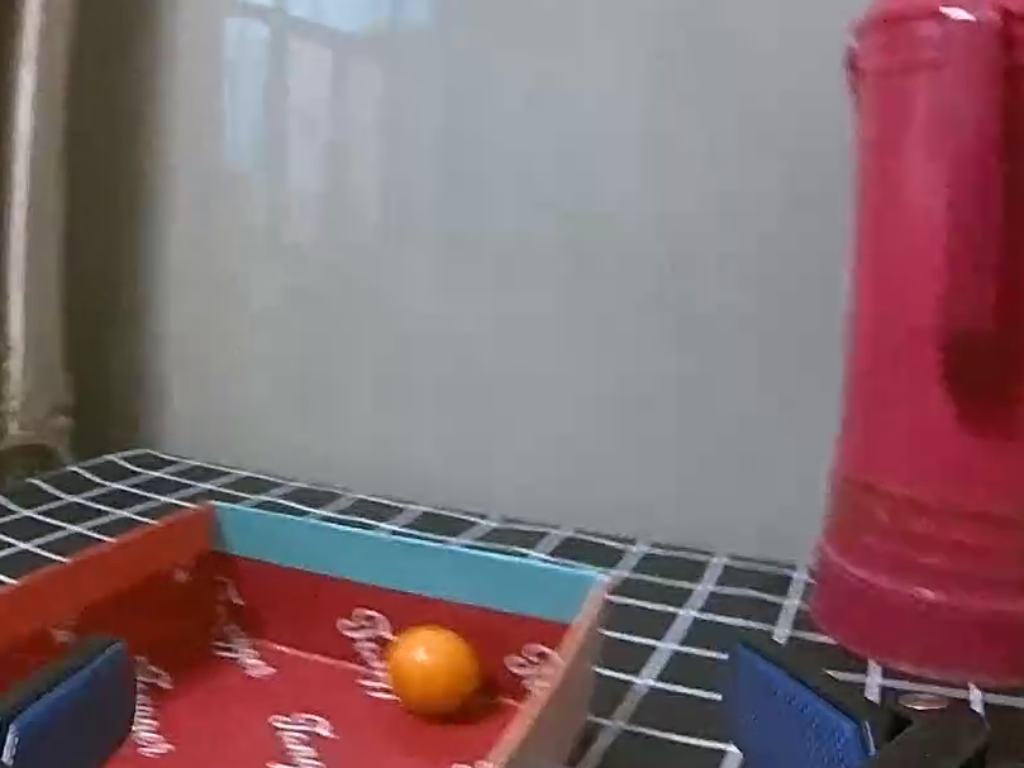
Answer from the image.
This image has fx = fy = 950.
Seen by the camera, which item is not farther left, the tall pink thermos or the small orange fruit at [433, 668]?
Answer: The tall pink thermos.
One statement says the tall pink thermos is right of the image centre; another says it is left. Which should be accepted, the second or the first?
Answer: The first.
Would a line sliding down from the top of the photo reach the tall pink thermos before the small orange fruit at [433, 668]?
Answer: Yes.
If you cropped rows off the top of the photo one at a time, which of the tall pink thermos or the small orange fruit at [433, 668] would disappear first?
Answer: The tall pink thermos.
